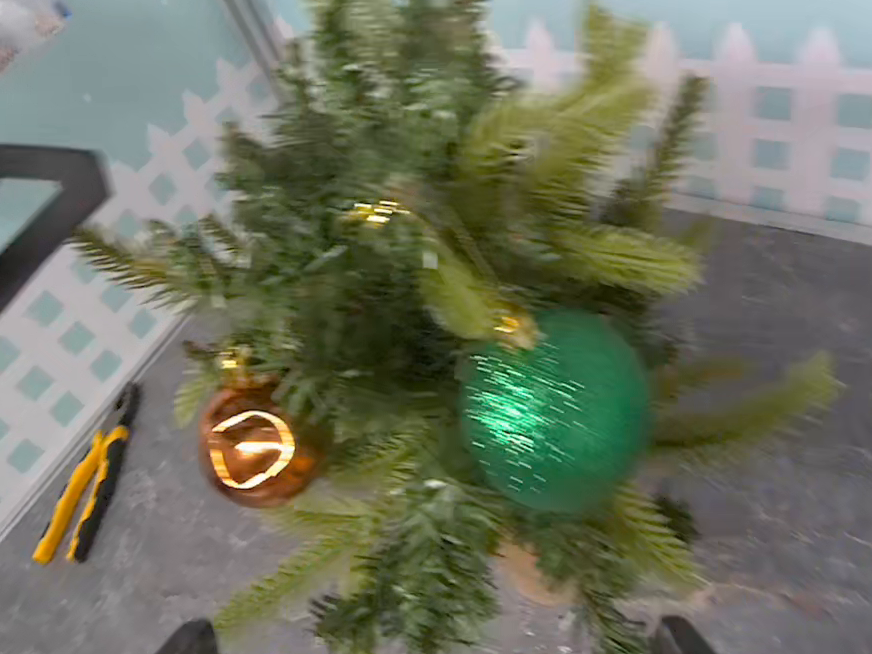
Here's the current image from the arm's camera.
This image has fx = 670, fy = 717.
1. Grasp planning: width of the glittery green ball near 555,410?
Roughly 5.7 cm.
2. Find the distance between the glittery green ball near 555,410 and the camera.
Estimated at 19.1 cm.
